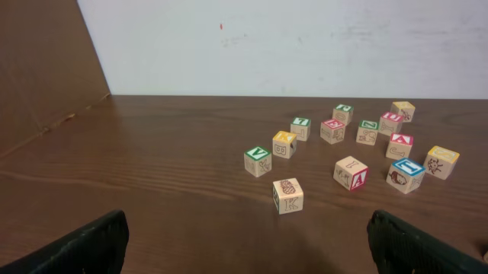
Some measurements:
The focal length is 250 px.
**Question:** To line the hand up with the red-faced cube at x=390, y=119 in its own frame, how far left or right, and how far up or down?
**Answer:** 9.8 inches to the right, 3.4 inches down.

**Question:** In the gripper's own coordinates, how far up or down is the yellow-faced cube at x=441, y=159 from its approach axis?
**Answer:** 3.9 inches down.

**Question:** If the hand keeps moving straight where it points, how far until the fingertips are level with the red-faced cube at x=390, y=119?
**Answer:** 12.8 inches.

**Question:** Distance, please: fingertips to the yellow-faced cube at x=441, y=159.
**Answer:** 13.8 inches.

